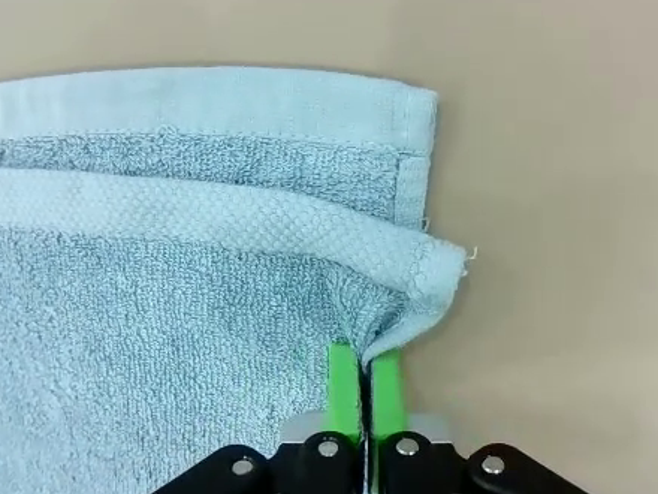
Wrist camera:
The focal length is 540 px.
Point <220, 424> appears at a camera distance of 17.1 cm.
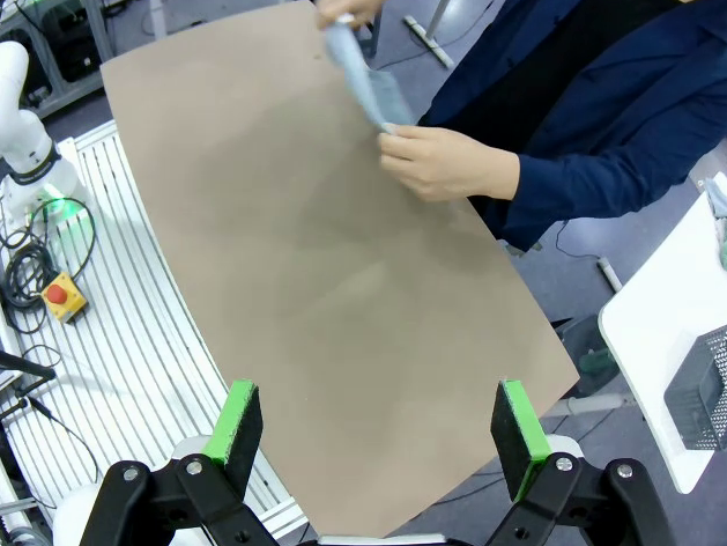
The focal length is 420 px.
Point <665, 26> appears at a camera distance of 44.2 cm.
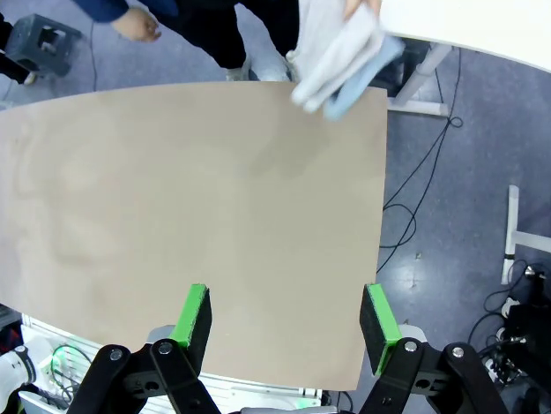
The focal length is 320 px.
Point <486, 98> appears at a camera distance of 132.4 cm.
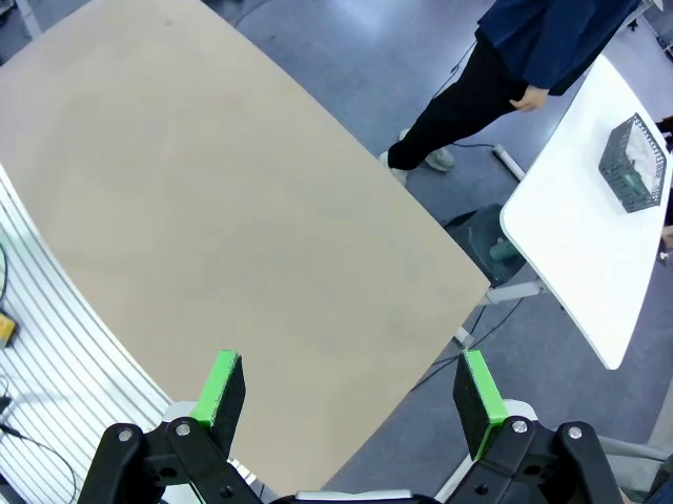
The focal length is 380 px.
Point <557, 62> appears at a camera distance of 74.4 cm.
